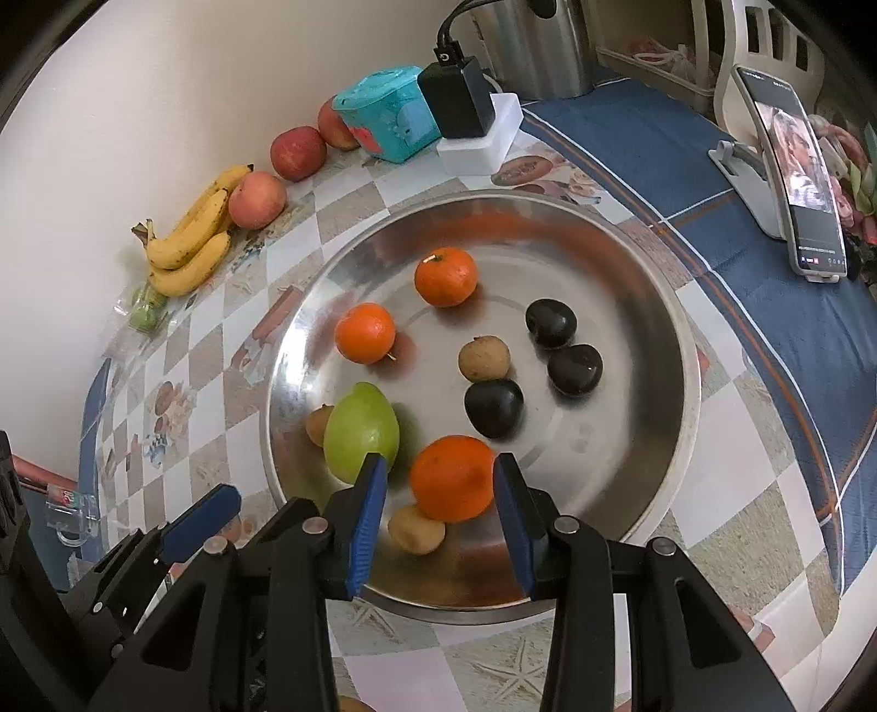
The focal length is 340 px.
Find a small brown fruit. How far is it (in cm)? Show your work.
Location: (485, 359)
Opposite edges: (458, 362), (509, 354)
Size in pixels = √((509 − 458)² + (362 − 354)²) = 52 px
Actual size ≈ 2.6 cm
Depth = focal length × actual size / size in pixels = 340 × 2.6 / 52 = 17.0 cm
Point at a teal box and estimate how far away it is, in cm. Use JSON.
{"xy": [385, 109], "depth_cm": 22.5}
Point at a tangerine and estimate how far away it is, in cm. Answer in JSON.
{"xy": [452, 473], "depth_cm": 12.7}
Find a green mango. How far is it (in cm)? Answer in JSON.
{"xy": [363, 424], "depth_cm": 15.7}
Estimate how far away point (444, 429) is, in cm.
17.7
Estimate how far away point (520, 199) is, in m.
0.175
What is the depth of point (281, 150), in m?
0.307
